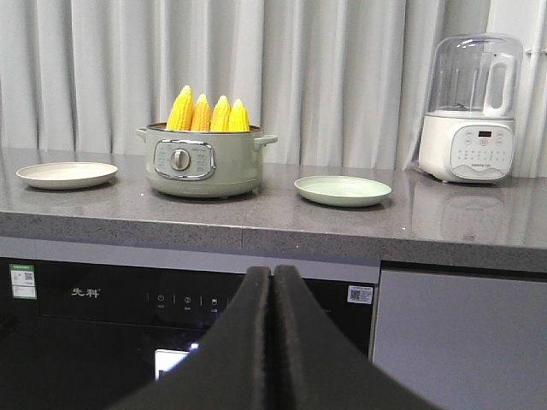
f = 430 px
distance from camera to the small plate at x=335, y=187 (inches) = 37.1
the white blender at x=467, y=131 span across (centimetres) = 21.9
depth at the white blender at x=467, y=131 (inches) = 40.4
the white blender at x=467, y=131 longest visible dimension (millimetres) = 359
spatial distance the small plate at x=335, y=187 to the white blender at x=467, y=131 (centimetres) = 36.4
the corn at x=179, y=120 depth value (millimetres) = 908
